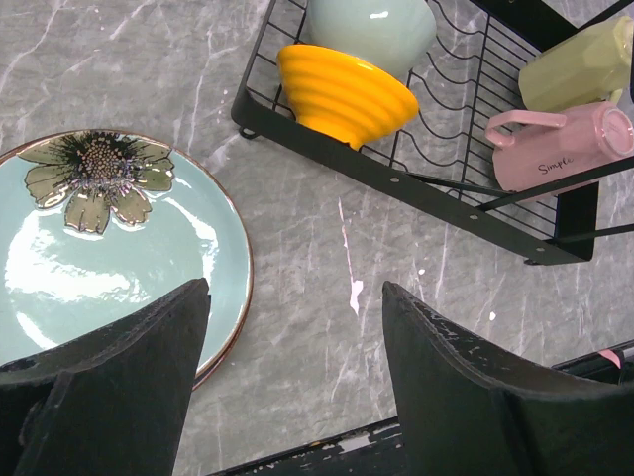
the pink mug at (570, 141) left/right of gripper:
right
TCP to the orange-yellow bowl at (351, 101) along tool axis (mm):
202
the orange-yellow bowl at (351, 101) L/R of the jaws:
right
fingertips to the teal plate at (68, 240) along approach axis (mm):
110
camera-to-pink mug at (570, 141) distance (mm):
403
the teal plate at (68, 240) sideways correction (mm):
169 to the left
